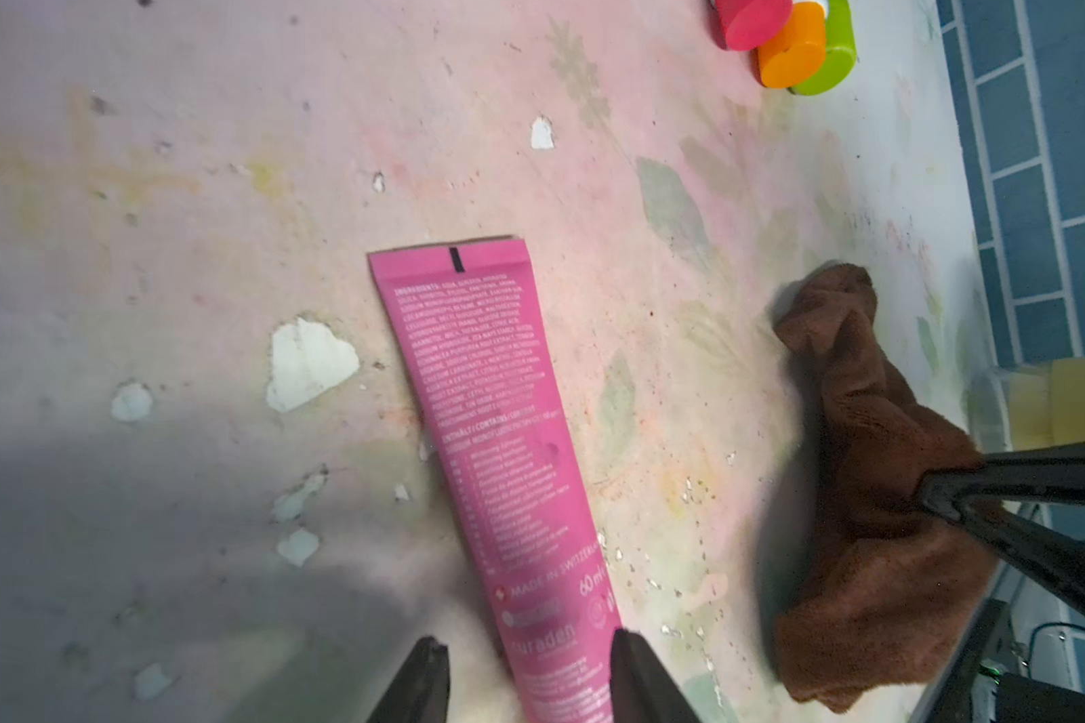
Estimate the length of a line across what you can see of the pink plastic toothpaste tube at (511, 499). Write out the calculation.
Physical size ≈ 3.5 cm
Edge pixels: (460, 517), (580, 477)
Size in pixels = √((580 − 460)² + (517 − 477)²) = 126 px
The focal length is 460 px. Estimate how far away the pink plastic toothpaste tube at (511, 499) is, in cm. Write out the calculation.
Distance from the camera = focal length × physical size ÷ size in pixels = 460 × 3.5 ÷ 126 = 12.8 cm
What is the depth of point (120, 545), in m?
0.082
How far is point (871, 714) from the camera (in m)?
0.242
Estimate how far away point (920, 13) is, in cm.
41.6
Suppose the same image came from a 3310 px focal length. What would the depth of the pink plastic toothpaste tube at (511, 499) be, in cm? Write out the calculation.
Distance from the camera = focal length × physical size ÷ size in pixels = 3310 × 3.5 ÷ 126 = 91.9 cm
